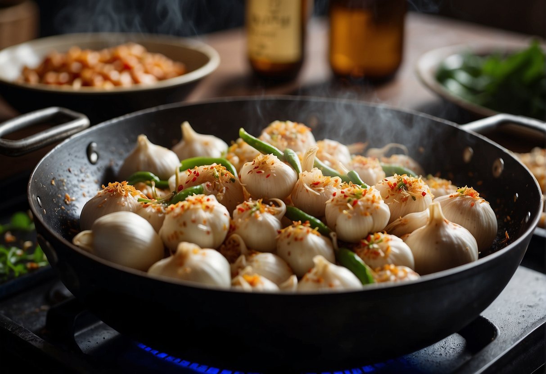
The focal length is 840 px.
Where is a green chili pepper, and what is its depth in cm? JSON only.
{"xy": [207, 162], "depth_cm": 63.1}
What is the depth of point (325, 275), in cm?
49.2
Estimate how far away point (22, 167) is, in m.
0.769
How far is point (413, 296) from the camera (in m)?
0.470
